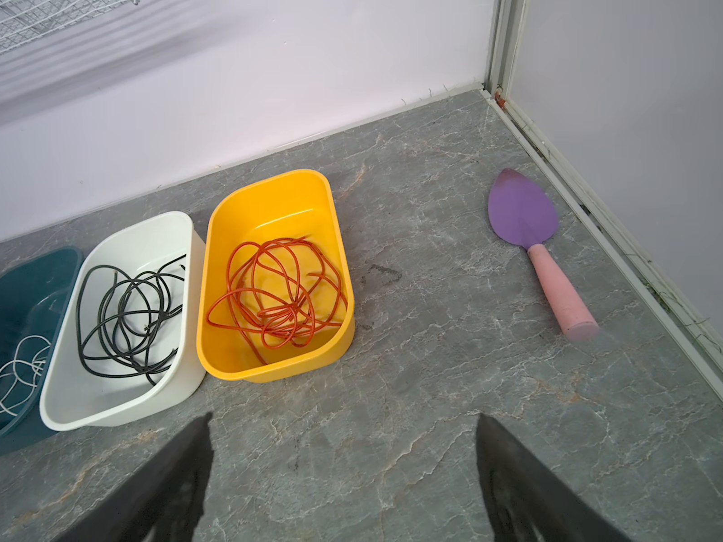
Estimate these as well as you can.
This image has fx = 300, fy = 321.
The side of the gripper that the white bin located at [82, 398] is on is the left.
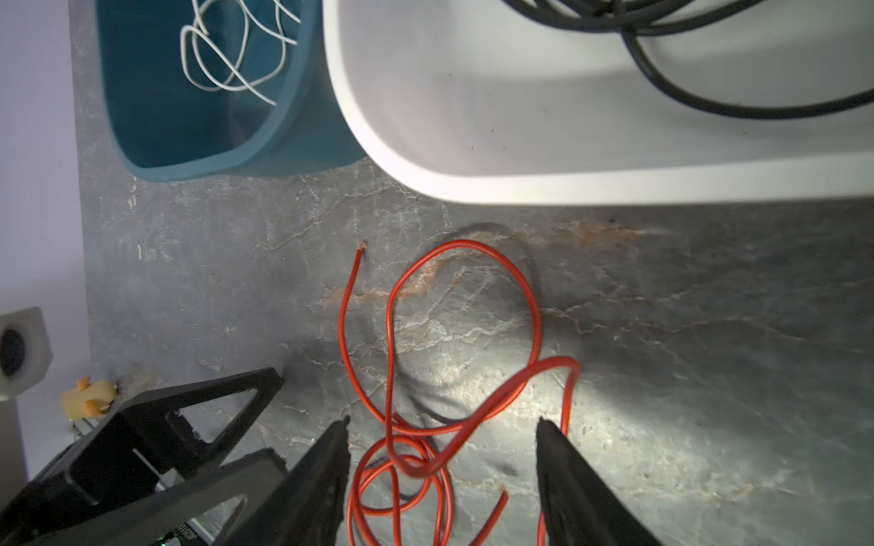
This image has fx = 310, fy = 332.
The side of the gripper that the teal bin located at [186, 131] is on is the left.
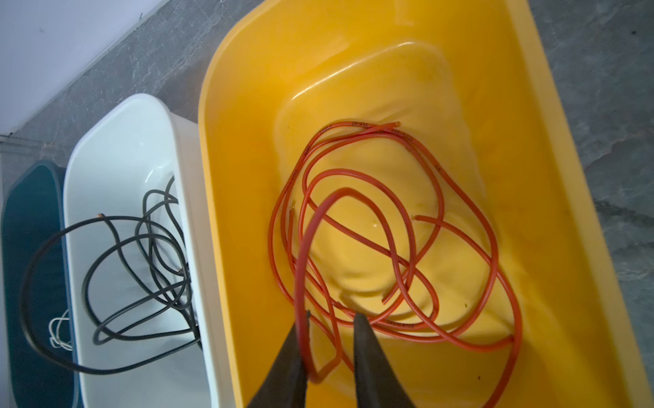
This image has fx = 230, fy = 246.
The side of the gripper that the yellow bin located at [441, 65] is on is the right.
